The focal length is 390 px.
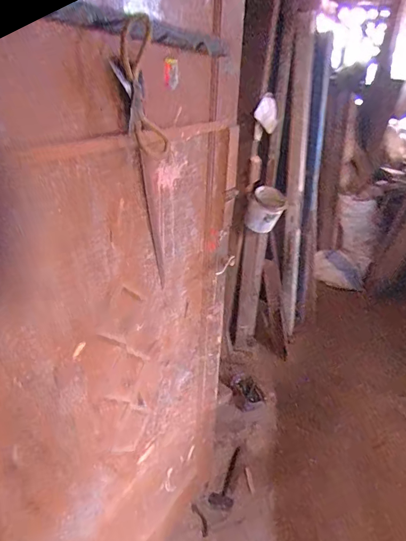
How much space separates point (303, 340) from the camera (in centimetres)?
222.9

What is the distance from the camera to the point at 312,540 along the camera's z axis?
141.0cm

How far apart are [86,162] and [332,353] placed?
1.831 m

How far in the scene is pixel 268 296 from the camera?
2.341 m

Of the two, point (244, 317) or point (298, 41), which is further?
point (244, 317)

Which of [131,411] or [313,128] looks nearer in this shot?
[131,411]

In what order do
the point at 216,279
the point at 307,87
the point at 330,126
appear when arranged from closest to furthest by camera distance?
the point at 216,279, the point at 307,87, the point at 330,126

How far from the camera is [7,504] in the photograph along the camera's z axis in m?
0.638

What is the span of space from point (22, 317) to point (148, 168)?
0.328 m

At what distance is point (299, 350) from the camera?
85.48 inches

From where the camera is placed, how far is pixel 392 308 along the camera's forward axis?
2157 millimetres

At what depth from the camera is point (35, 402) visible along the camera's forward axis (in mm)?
639

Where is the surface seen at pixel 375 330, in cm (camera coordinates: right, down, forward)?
(93.6, 32.8, 212.0)

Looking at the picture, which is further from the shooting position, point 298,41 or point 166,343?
point 298,41

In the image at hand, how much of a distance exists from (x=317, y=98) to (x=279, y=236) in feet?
2.319

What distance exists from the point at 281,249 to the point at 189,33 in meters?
1.617

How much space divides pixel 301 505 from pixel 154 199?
1.382 meters

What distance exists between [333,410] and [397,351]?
491 mm

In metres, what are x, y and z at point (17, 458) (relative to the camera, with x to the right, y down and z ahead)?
(-0.306, 0.311, 0.644)

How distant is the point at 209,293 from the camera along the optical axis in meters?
1.024

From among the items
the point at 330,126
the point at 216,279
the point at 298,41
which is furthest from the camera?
the point at 330,126

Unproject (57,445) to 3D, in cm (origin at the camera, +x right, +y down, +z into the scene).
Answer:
(-26.4, 31.9, 71.0)

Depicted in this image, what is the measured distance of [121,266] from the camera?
28.94 inches
